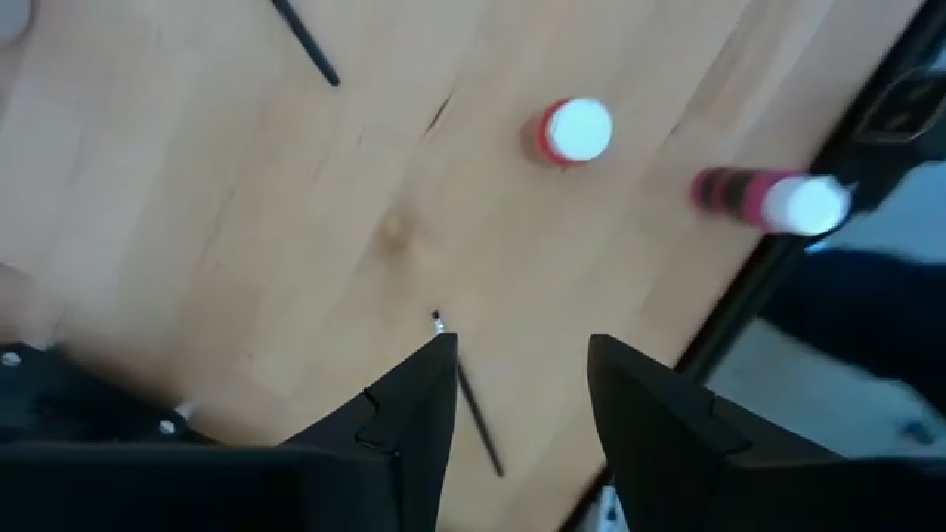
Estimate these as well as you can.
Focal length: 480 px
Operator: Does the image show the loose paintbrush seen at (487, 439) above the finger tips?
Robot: no
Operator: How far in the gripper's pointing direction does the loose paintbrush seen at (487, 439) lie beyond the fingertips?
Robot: 7.8 in
